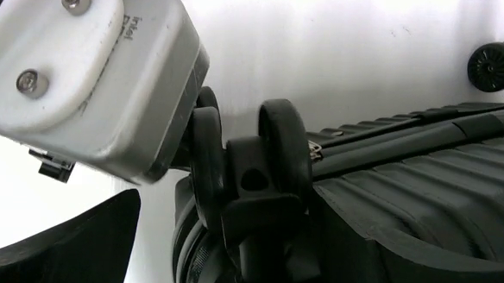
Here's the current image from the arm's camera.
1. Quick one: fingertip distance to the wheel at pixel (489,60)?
about 0.359 m
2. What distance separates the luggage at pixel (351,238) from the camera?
about 0.095 m
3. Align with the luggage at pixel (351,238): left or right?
right
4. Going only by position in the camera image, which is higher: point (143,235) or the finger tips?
the finger tips
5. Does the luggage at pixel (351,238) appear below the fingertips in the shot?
yes
